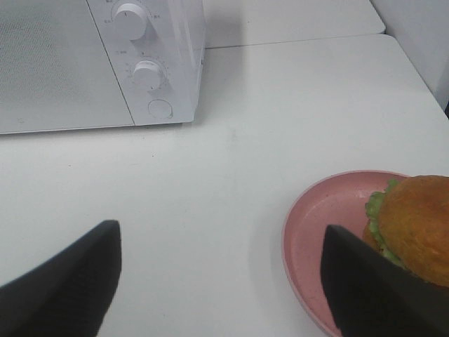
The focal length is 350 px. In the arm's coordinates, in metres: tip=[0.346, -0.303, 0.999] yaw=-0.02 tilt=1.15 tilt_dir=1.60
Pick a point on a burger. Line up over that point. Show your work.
Burger: at (414, 225)
Going straight down, the gripper lands: below the image
Offset right in the image ≈ 0.140 m
Offset up in the image ≈ 0.097 m
Image right, in the arm's axes = (cos(yaw), sin(yaw)) = (cos(-0.02), sin(-0.02)) = (1.000, -0.020)
Image up, in the arm's axes = (-sin(yaw), cos(yaw)) = (0.020, 1.000)
Move = offset right × image right + offset up × image up = 0.140 × (1.000, -0.020) + 0.097 × (0.020, 1.000) = (0.142, 0.094) m
New position = tip + move = (0.346, -0.303) + (0.142, 0.094) = (0.488, -0.209) m
Length of the move = √(0.142² + 0.094²) = 0.170 m
Lined up before the move (within 0.02 m)? 0.170 ≥ 0.02, so no
